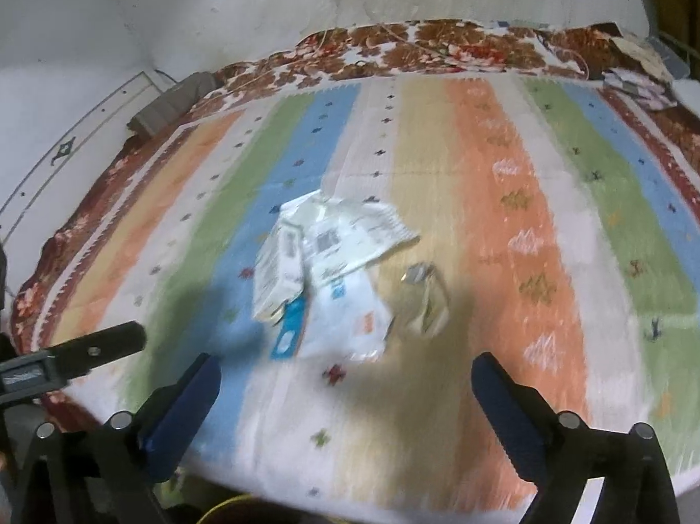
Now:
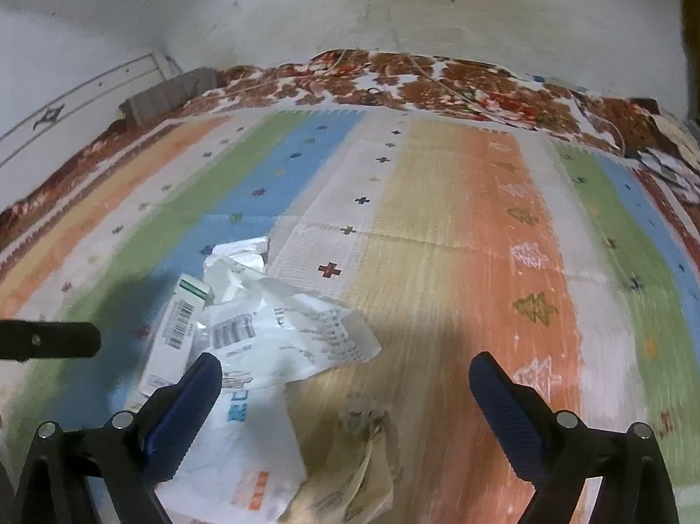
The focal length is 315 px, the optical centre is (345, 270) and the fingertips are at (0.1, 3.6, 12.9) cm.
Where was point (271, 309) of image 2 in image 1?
[346, 223]
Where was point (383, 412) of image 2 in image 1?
[429, 263]
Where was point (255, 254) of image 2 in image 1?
[321, 197]
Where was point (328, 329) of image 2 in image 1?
[388, 219]
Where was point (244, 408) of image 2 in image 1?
[343, 288]
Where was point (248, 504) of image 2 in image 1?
[364, 331]
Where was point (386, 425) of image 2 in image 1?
[433, 270]
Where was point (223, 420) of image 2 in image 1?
[329, 300]
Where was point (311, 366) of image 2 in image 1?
[380, 248]
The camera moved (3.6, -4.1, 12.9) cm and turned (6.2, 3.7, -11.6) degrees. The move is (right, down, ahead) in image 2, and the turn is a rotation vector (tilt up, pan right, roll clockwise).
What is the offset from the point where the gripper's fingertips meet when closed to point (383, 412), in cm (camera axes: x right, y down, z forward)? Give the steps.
In image 1: (429, 263)
Lens distortion: too large to triangulate
Depth by eye ≈ 16.3 cm
Right of the camera ≈ 2.2 cm
Down from the camera ≈ 8.0 cm
From the fingertips = (right, down, depth) - fingertips = (2.2, 8.0, 16.3) - (0.1, 3.6, 12.9) = (2.1, 4.4, 3.4) cm
Would closing now pinch that exact spot? no
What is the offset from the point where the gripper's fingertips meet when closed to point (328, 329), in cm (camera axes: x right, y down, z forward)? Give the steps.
In image 1: (388, 219)
Lens distortion: small
With the camera's turn undone = (388, 219) rotated by (-6.2, -3.7, 11.6) degrees = (373, 261)
Disparity in y = 261 - 329 = -68 px
Pixels from centre = 261 - 270 = -9 px
Depth = (focal length · move down - pixels from centre · move ahead) / disparity = (315 · (-4.1) - (-9) · 12.9) / (-68) = (-1291.5 - (-116.1)) / (-68) = -1175.4 / (-68) = 17.3 cm
Right of the camera = (x - centre x) · depth / focal length = (328 - 345) · 17.3 / 315 = -0.9 cm
Down from the camera = (y - centre y) · depth / focal length = (329 - 270) · 17.3 / 315 = 3.2 cm
From the fingertips = (right, down, depth) - fingertips = (-0.9, 3.2, 17.3) - (0.1, 3.6, 12.9) = (-1.0, -0.4, 4.4) cm
Would closing now pinch that exact spot? no
